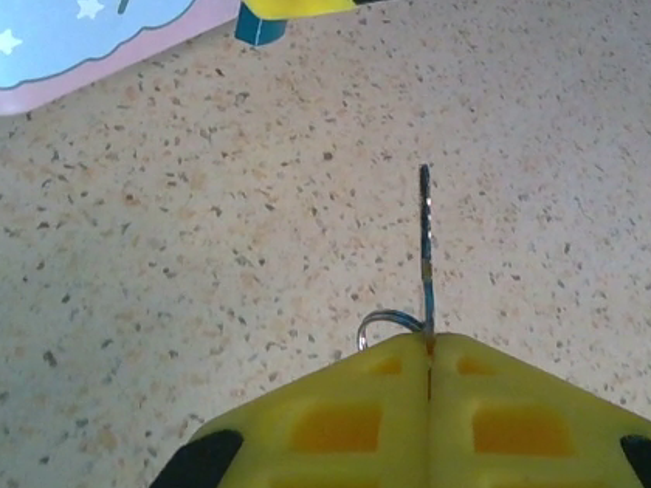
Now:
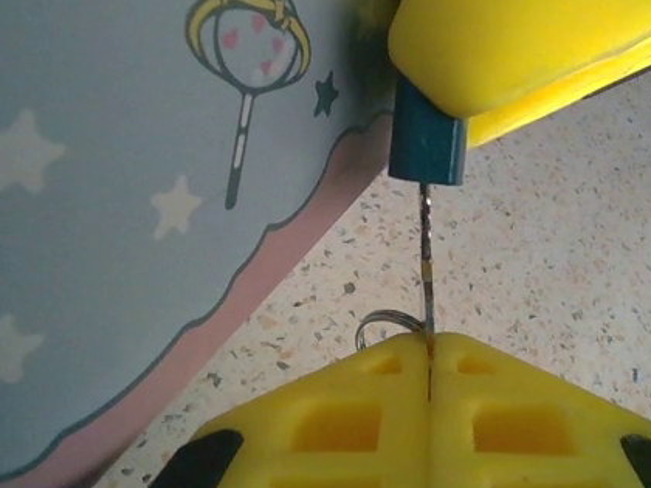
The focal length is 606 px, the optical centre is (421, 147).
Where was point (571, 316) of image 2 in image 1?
[517, 197]
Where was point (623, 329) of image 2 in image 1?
[563, 212]
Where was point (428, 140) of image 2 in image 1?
moved
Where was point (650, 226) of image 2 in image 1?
[605, 132]
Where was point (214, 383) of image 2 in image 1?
[217, 214]
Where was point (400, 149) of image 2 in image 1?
moved
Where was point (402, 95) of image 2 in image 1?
moved
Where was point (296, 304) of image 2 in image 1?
[283, 164]
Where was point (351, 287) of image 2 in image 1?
[329, 155]
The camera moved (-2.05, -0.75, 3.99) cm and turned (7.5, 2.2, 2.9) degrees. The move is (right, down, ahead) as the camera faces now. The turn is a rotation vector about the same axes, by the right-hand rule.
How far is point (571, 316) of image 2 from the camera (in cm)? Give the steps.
In image 1: (517, 197)
Lens distortion: small
Without the rotation = (517, 197) rotated by (-7.5, -2.2, -2.9) degrees = (499, 273)
Disparity in x = 499 − 571 = -72 px
Pixels from centre = 499 − 421 = 78 px
Depth = (focal length × move right − pixels from centre × move ahead) / disparity = (606 × (-2.05) − 78 × 3.99) / (-72) = (-1242.3 − 311.22) / (-72) = -1553.52 / (-72) = 21.6 cm
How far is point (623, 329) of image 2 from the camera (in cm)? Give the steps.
In image 1: (563, 212)
Lens distortion: small
Without the rotation = (563, 212) rotated by (-7.5, -2.2, -2.9) degrees = (547, 286)
Disparity in x = 547 − 623 = -76 px
Pixels from centre = 547 − 421 = 126 px
Depth = (focal length × move right − pixels from centre × move ahead) / disparity = (606 × (-2.05) − 126 × 3.99) / (-76) = (-1242.3 − 502.74) / (-76) = -1745.04 / (-76) = 23.0 cm
